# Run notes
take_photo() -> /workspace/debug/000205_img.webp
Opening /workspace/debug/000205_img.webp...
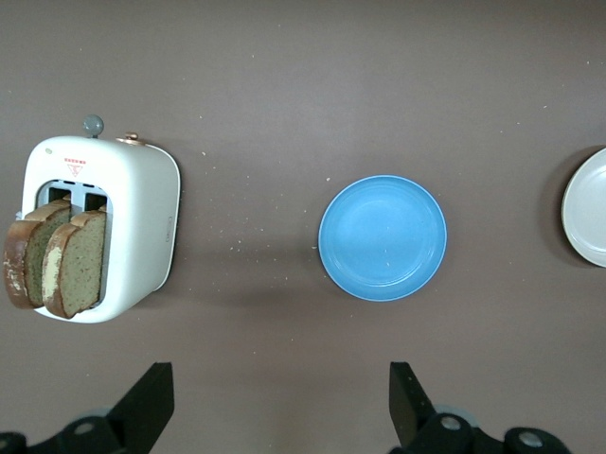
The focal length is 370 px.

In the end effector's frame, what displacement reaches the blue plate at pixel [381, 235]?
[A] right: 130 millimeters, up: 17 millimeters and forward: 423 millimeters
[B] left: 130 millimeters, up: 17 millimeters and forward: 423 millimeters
A
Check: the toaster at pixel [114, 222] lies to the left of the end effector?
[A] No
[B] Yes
B
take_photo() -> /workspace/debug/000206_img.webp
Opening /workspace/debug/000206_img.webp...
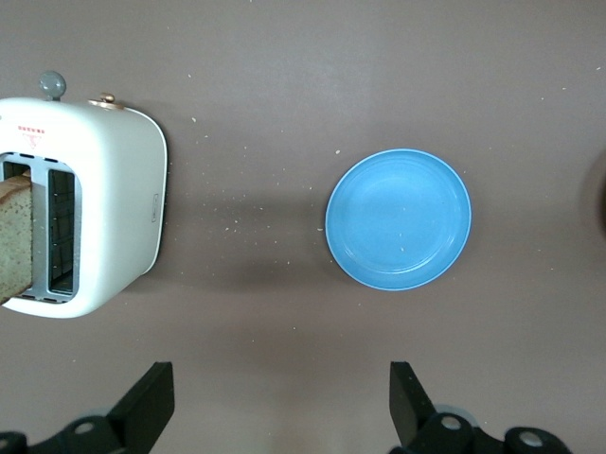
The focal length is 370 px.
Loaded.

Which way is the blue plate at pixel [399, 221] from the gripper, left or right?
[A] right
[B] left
A
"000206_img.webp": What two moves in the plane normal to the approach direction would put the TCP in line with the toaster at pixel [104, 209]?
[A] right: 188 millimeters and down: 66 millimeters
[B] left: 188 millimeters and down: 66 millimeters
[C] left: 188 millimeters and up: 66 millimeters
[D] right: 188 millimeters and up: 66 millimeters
C
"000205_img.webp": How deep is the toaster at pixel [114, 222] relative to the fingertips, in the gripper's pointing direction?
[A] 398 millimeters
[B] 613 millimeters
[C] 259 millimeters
C
